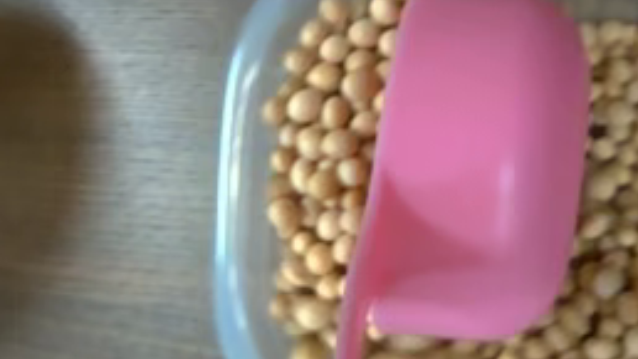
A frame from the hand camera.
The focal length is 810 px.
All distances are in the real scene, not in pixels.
point-to-point distance the spot at pixel (166,162)–the spot at pixel (243,95)	0.097 m
distance the spot at pixel (320,90) to the spot at pixel (105,105)	0.125 m
straight-line distance the spot at pixel (443,8) to the spot at pixel (228,6)	0.123 m
the spot at pixel (443,8) z-depth	0.142 m
the spot at pixel (228,6) camera distance	0.251 m
farther of the spot at pixel (243,95) and the spot at pixel (166,162)	The spot at pixel (166,162)
